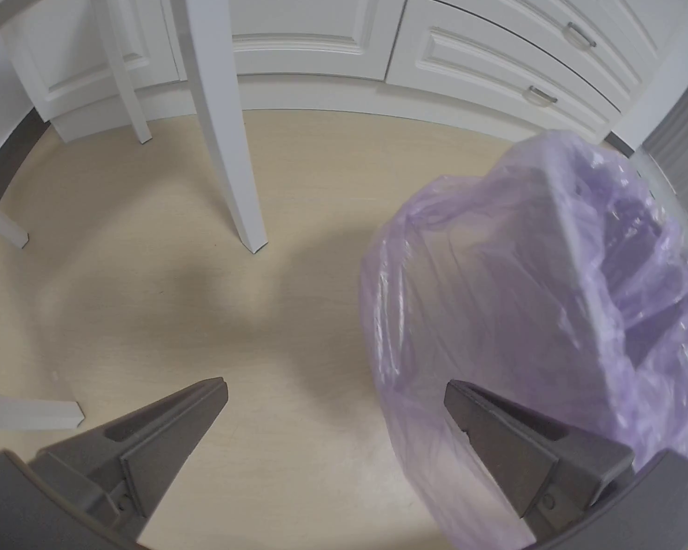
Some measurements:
(1) Is pixel (201, 303) nearer the camera than pixel (268, 80), or is it the reverse?
Options: pixel (201, 303) | pixel (268, 80)
Solution: pixel (201, 303)
(2) what is distance of pixel (425, 134) to the camera
Options: 117.4 cm | 74.5 cm | 47.3 cm
Solution: 47.3 cm
(3) How far is pixel (195, 130) away from pixel (268, 80)?
Options: 17.4 cm | 8.0 cm | 3.7 cm
Solution: 17.4 cm
(4) Is pixel (533, 103) less than 100 cm away from where the picture was taken?
Options: No | Yes
Solution: Yes
(5) Pixel (288, 212) is how far from pixel (533, 103)?
Options: 32.7 cm | 65.0 cm
Solution: 65.0 cm
(6) camera to pixel (167, 336) longer than camera to pixel (195, 130)?
Options: No | Yes
Solution: No
